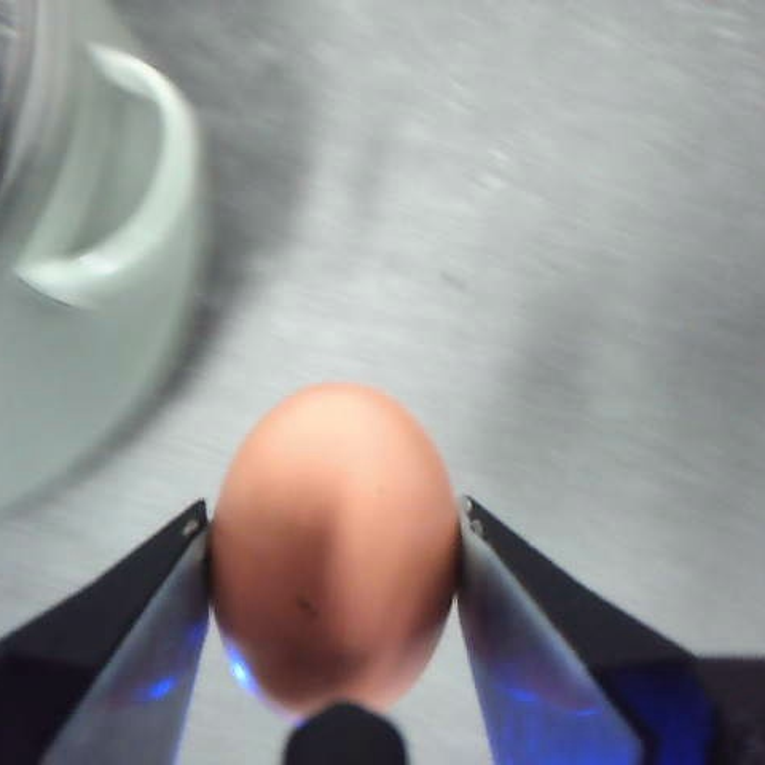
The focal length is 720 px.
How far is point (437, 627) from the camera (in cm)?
11.5
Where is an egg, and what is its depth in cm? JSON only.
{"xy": [333, 537], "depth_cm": 10.5}
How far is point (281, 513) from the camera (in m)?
0.107
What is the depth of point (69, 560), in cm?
30.9
